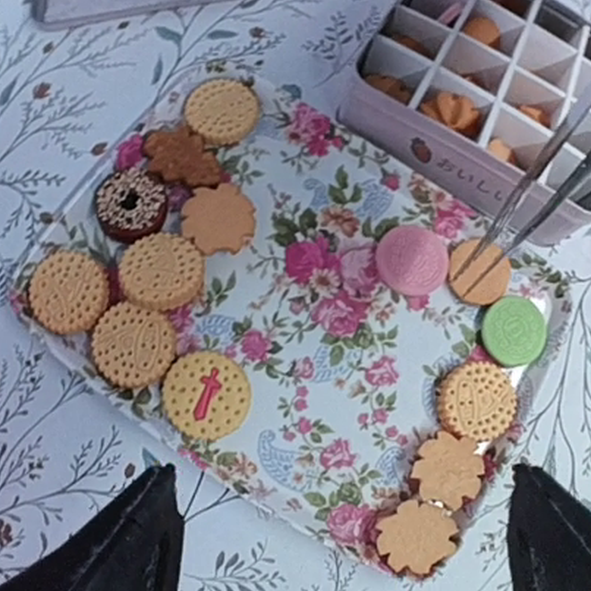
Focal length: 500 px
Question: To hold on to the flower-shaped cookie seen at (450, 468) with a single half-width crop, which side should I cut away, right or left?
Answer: Left

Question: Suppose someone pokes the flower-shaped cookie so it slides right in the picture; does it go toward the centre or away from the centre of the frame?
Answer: Away from the centre

